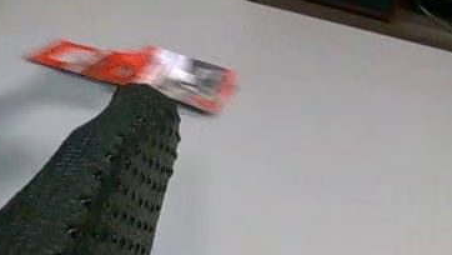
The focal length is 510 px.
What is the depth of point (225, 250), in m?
0.25
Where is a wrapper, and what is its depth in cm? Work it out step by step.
Position in the image: (134, 64)
Opposite edges: (54, 42), (231, 95)
Apparent size = √((231 - 54)² + (95 - 42)²) = 185 px
Real size ≈ 14.9 cm
Depth = focal length × real size / apparent size = 510 × 14.9 / 185 = 41.1 cm
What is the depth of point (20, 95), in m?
0.33
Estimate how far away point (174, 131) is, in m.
0.10
